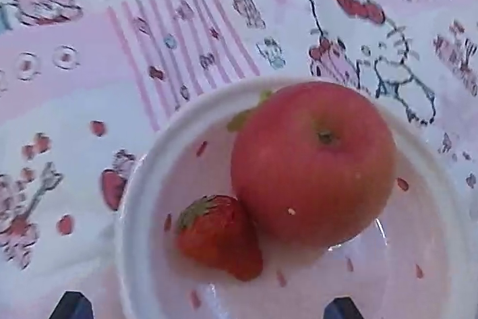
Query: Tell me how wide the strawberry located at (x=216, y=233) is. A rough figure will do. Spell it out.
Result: four centimetres
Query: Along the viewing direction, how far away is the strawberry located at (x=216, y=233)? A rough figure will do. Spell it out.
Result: nineteen centimetres
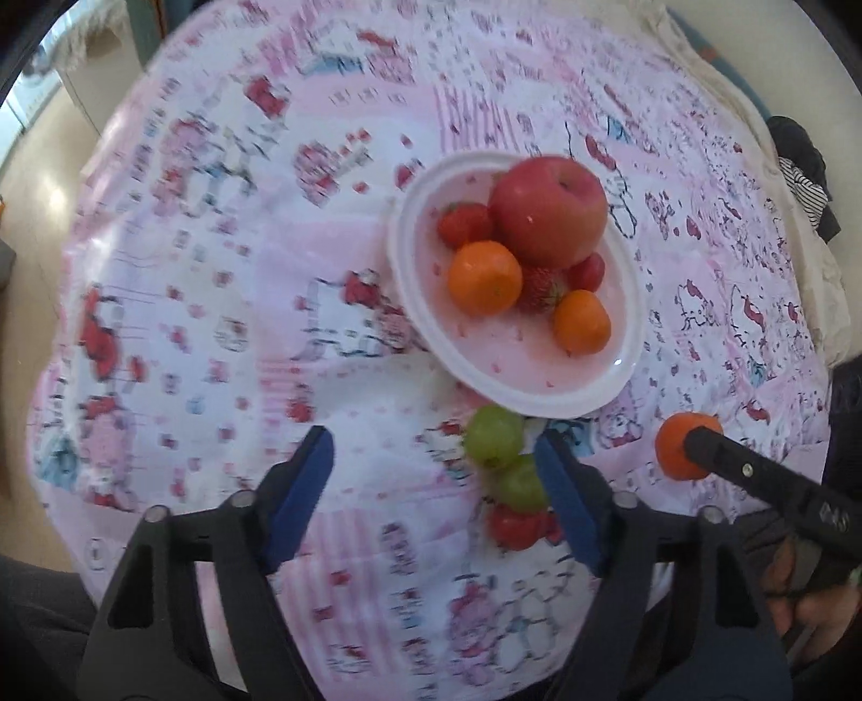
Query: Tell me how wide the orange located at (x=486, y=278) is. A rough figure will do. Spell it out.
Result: four centimetres
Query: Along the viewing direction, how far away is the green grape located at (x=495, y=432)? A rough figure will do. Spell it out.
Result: fifteen centimetres
